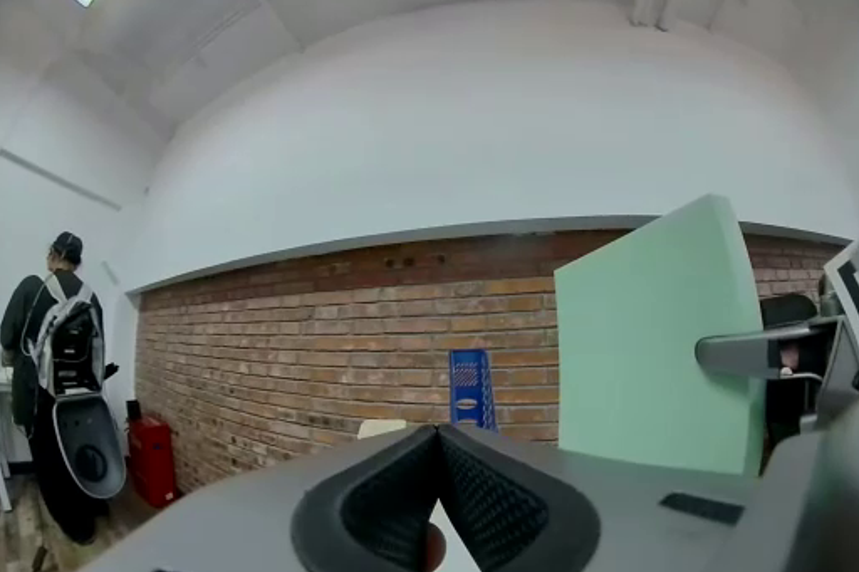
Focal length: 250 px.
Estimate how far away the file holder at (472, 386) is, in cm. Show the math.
True span ~ 10.2 cm
Edge pixels: (451, 390), (493, 389)
Span in pixels = sqrt((493 - 451)**2 + (390 - 389)**2) = 42 px
Depth = focal length * true span / span in pixels = 250 * 10.2 / 42 = 60.7 cm
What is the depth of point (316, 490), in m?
0.06
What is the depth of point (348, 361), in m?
0.85
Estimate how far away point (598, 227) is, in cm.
71.7
